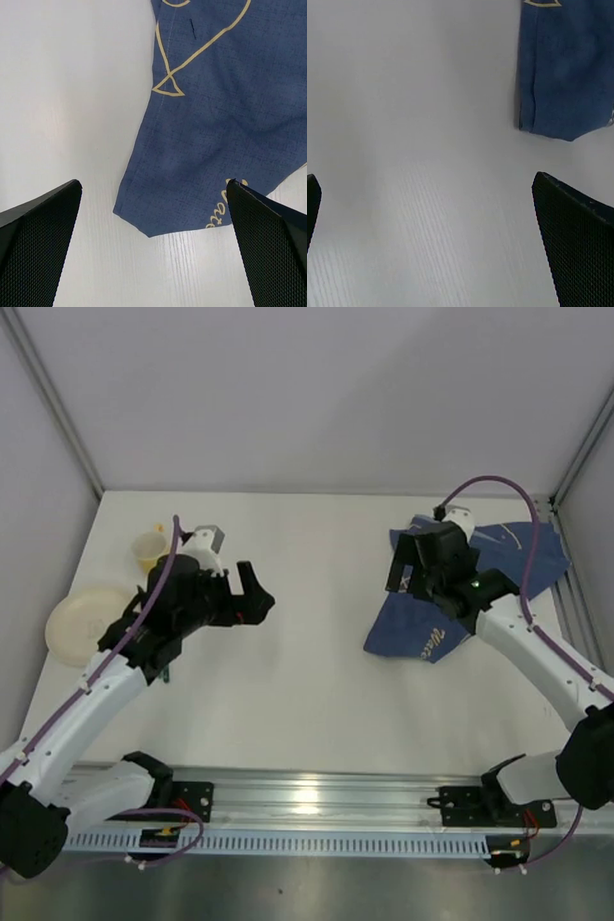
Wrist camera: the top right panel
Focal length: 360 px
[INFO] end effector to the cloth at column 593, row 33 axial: 0.327m
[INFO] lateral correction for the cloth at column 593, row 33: Right
